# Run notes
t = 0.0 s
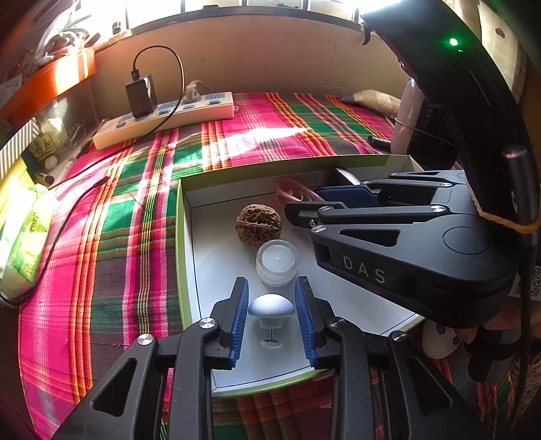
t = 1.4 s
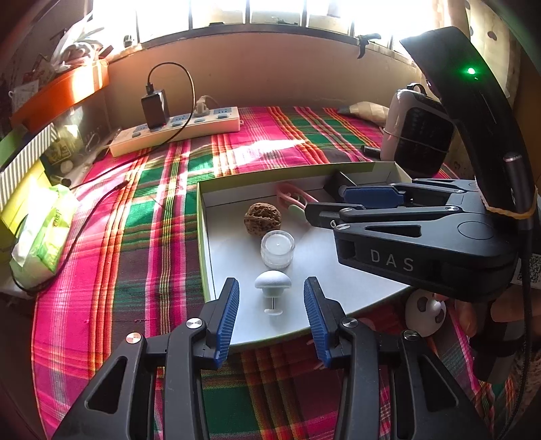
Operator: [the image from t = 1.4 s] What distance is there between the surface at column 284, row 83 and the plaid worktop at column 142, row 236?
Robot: 19.3 in.
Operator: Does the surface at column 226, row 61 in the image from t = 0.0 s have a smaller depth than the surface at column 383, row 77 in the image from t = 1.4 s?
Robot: Yes.
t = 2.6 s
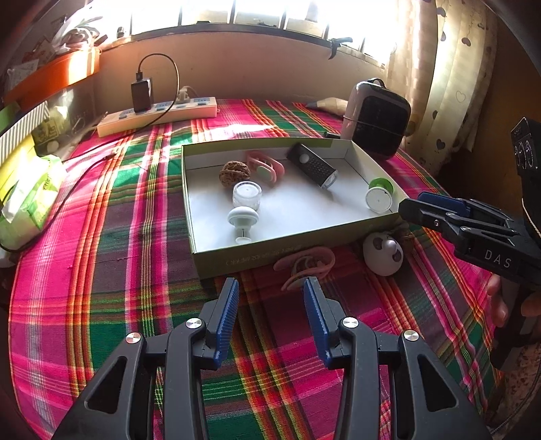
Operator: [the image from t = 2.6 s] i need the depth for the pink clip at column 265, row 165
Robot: 8.8 in.
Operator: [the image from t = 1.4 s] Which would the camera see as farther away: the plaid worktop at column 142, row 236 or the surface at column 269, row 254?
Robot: The plaid worktop at column 142, row 236.
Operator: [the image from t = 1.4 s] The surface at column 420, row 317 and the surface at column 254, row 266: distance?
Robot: 5.8 in.
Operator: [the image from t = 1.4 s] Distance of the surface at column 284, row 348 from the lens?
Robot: 5.1 in.
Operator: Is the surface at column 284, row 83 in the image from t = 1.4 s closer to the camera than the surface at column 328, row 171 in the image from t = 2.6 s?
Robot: No.
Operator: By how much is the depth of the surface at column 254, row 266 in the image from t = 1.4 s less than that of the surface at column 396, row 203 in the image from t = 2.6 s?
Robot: 2.4 in.
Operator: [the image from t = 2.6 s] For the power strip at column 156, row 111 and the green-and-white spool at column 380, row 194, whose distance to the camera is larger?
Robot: The power strip.
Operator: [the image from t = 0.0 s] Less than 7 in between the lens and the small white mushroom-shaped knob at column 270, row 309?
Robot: Yes.
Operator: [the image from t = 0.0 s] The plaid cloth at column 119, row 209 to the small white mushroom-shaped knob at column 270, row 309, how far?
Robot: 7.0 in.
